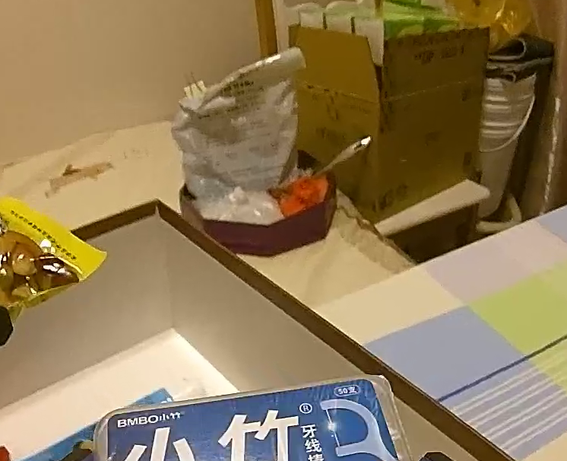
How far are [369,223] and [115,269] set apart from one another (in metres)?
0.777

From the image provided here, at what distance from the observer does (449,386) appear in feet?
1.284

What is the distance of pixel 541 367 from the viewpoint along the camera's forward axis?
0.403 meters

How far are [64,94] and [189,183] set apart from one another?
0.620m

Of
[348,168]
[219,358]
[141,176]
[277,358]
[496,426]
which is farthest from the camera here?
[141,176]

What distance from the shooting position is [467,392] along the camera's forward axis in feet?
1.264

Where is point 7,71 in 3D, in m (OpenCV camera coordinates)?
(-0.735, -0.459, 1.375)

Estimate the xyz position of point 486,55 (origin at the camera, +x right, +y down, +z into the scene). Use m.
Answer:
(0.494, -0.440, 1.286)

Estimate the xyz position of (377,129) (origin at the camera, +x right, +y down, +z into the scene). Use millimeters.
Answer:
(187, -204, 1119)

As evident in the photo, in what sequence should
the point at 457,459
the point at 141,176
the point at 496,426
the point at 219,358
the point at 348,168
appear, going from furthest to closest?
1. the point at 141,176
2. the point at 348,168
3. the point at 219,358
4. the point at 496,426
5. the point at 457,459

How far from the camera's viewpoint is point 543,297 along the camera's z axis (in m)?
0.476

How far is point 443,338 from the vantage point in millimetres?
436

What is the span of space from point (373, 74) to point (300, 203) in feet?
0.962

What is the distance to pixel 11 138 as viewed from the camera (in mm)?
1464

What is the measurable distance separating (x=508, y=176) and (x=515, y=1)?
20.75 inches

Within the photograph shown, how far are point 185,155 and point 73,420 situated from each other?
815 mm

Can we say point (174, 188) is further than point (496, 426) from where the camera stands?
Yes

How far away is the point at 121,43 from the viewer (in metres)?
1.509

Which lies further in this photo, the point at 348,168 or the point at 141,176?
the point at 141,176

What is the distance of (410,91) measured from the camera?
114.0 cm

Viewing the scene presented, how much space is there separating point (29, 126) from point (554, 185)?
5.039 ft

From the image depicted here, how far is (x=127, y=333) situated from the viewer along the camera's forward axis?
0.428 metres
